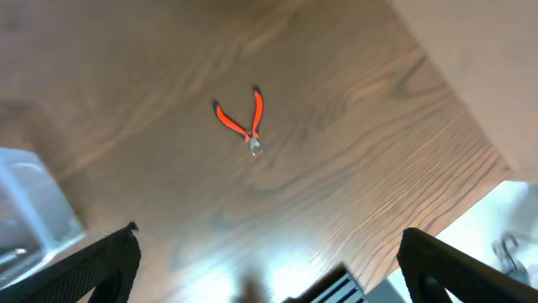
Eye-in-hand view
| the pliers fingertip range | 0.367 m |
